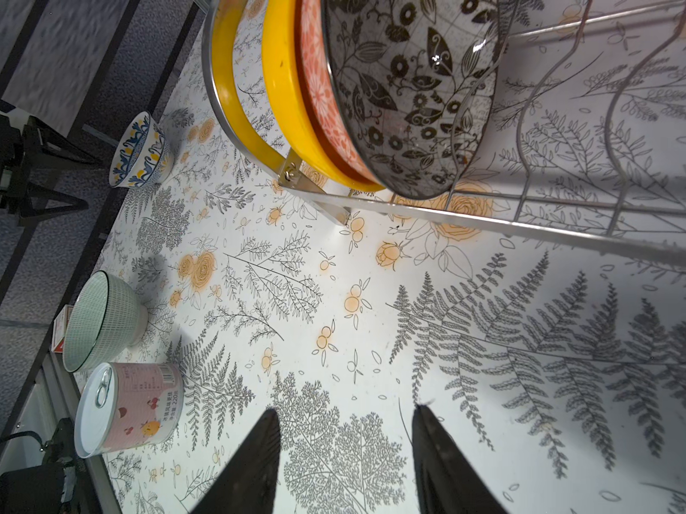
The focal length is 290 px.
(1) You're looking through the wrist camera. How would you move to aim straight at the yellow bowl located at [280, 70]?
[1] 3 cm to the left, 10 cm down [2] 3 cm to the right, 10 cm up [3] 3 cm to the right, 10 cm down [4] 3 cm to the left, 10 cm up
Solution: 4
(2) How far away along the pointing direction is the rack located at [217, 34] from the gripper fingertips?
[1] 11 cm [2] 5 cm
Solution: 1
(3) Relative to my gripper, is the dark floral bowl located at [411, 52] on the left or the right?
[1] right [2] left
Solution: 1
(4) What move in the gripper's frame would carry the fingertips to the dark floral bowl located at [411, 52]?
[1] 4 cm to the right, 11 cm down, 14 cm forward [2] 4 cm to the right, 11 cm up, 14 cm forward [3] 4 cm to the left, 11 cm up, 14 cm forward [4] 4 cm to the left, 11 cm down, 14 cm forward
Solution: 2
